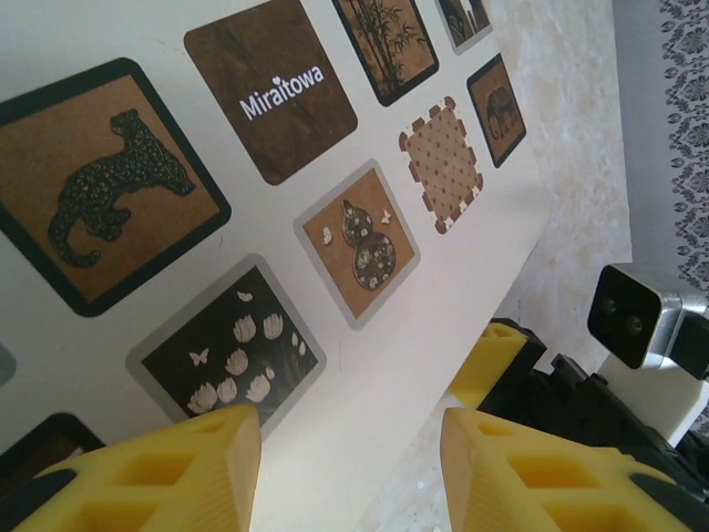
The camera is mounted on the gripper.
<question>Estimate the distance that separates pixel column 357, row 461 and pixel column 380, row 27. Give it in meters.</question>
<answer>about 0.134 m</answer>
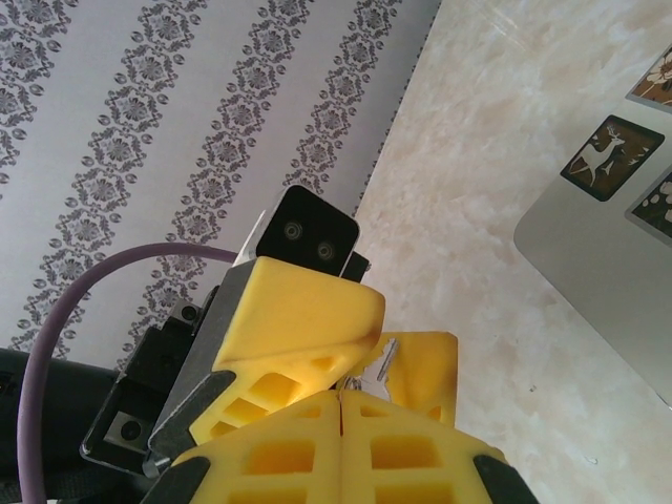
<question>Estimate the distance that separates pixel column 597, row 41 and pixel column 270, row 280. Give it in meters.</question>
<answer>about 0.396 m</answer>
